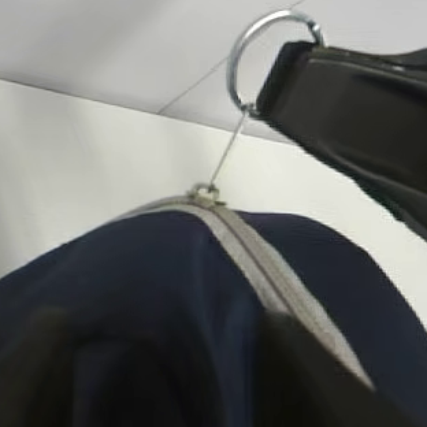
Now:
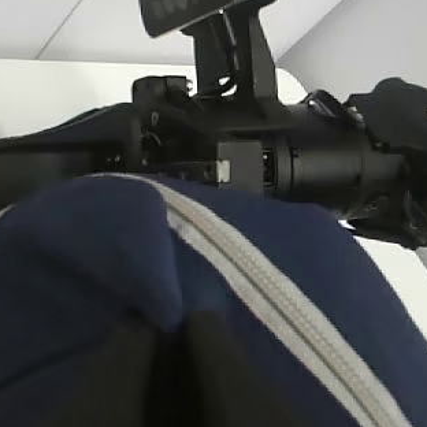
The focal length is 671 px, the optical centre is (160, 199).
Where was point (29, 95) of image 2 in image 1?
[147, 144]
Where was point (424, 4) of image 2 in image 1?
out of view
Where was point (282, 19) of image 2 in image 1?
hidden
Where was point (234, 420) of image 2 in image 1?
on the gripper
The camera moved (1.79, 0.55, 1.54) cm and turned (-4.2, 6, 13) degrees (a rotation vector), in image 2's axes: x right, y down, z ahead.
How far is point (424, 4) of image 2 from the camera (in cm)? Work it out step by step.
Match in image 1: out of view, so can't triangulate
Depth ≈ 67.9 cm
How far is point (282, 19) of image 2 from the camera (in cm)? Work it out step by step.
Match in image 1: hidden, so can't triangulate
Depth ≈ 67.5 cm
